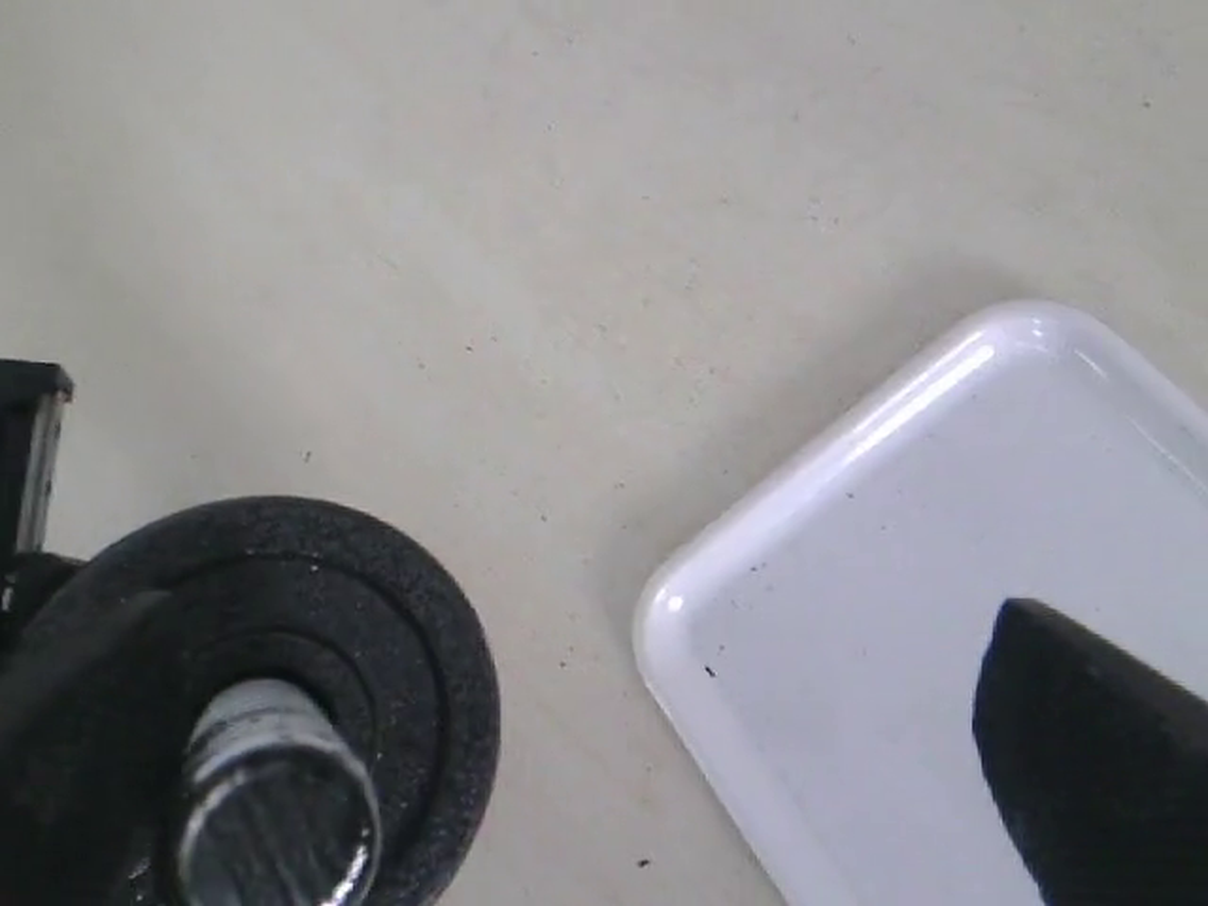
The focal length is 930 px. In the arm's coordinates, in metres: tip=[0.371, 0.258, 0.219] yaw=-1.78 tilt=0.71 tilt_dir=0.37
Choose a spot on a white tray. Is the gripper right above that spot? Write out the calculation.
White tray: pixel (1029, 461)
Going straight down, the gripper lands at: (862, 646)
Gap right in the image ≈ 0.056 m
Gap up in the image ≈ 0.060 m
Image right, in the arm's axes = (cos(yaw), sin(yaw)) = (cos(-1.78), sin(-1.78)) = (-0.208, -0.978)
Image up, in the arm's axes = (-sin(yaw), cos(yaw)) = (0.978, -0.208)
Move = gap right · image right + gap up · image up = 0.056 · (-0.208, -0.978) + 0.060 · (0.978, -0.208) = (0.047, -0.067) m
Goal = tip + move = (0.371, 0.258) + (0.047, -0.067) = (0.418, 0.191) m
Length of the move = √(0.047² + (-0.067)²) = 0.082 m
Lined up (within 0.02 m)? 0.082 ≥ 0.02, so no
